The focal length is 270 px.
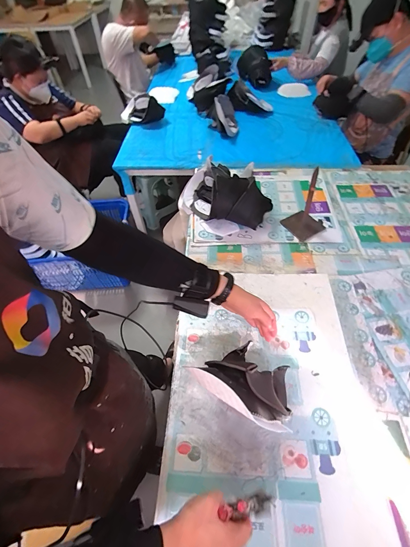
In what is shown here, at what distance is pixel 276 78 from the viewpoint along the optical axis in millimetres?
1833

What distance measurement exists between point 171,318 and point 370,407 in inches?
42.51

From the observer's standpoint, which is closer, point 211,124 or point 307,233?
point 307,233

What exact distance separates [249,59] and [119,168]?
118.7 centimetres

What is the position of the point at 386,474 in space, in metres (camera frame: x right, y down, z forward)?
(0.377, 0.417, 0.553)

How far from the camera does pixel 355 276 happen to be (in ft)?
2.777

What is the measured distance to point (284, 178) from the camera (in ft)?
3.852

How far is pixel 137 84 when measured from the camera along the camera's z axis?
223.6 centimetres

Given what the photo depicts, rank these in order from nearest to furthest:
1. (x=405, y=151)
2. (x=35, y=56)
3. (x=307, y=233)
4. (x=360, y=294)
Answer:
(x=360, y=294) → (x=307, y=233) → (x=35, y=56) → (x=405, y=151)

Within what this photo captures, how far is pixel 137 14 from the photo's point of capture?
1847 millimetres

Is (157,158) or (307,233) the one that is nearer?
(307,233)

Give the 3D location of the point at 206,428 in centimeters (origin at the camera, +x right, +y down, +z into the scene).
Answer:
(0.3, 35.6, 61.3)

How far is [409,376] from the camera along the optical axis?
2.196 ft

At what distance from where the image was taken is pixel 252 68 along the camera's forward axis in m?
1.732

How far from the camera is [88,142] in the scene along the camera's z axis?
1.588m

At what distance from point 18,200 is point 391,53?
1941 millimetres

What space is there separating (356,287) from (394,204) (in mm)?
479

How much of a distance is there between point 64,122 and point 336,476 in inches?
77.38

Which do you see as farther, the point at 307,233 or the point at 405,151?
the point at 405,151

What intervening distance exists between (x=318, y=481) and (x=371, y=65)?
185.1 cm

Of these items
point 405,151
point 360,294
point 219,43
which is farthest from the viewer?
point 219,43

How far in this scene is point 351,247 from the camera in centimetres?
92.7

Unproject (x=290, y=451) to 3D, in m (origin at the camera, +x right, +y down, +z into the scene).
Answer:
(0.185, 0.384, 0.574)
